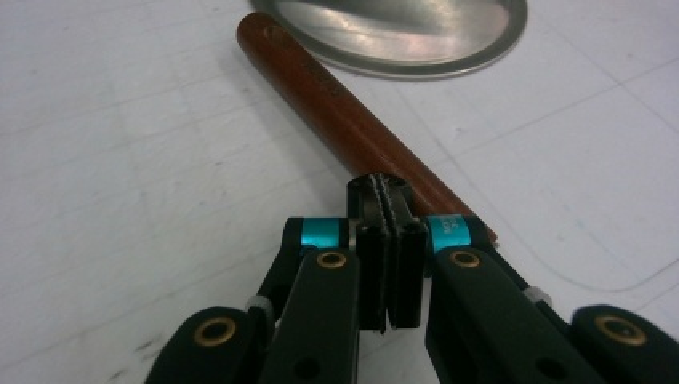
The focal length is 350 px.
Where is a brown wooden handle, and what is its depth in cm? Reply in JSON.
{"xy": [365, 148], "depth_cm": 9.8}
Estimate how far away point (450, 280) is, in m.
0.063
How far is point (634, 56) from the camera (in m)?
0.173
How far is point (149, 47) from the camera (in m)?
0.146
